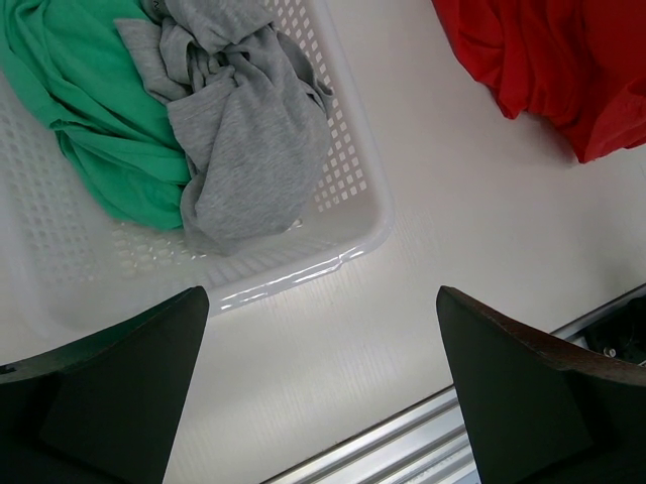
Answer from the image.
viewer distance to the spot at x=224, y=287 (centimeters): 27.1
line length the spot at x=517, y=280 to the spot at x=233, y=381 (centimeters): 34.3
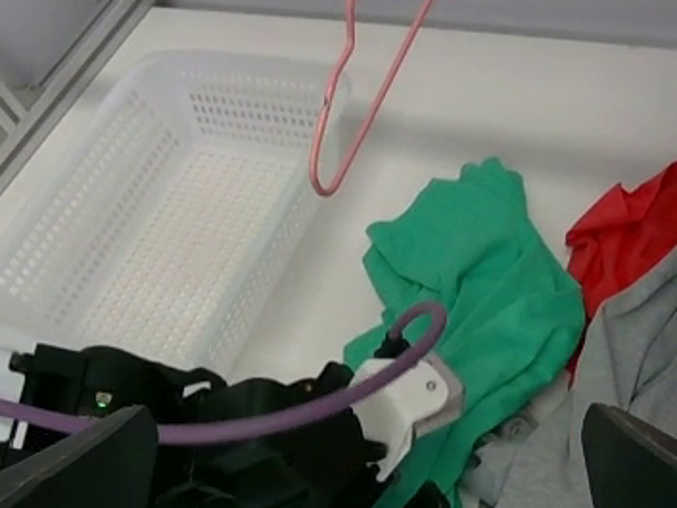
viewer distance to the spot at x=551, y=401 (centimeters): 55.9
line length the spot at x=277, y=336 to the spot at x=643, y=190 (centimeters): 34.6
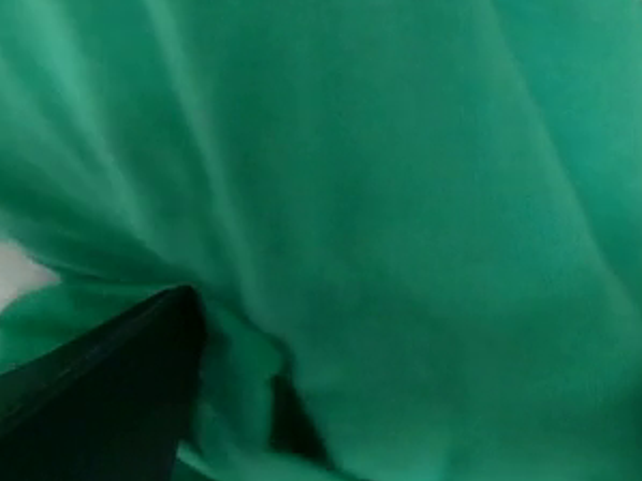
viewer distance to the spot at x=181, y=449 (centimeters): 14.4
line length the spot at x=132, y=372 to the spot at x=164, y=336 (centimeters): 1.2
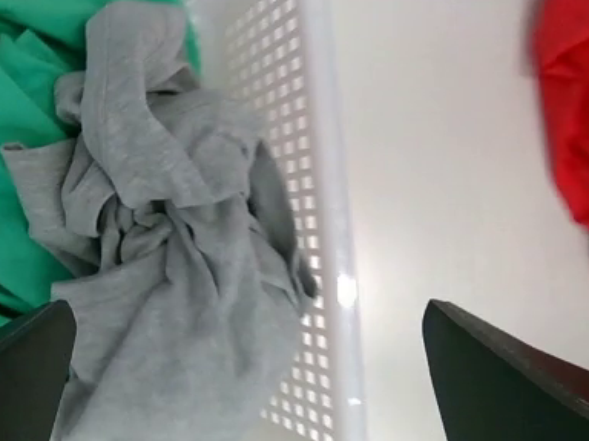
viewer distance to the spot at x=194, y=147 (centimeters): 27.5
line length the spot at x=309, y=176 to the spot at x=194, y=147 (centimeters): 6.8
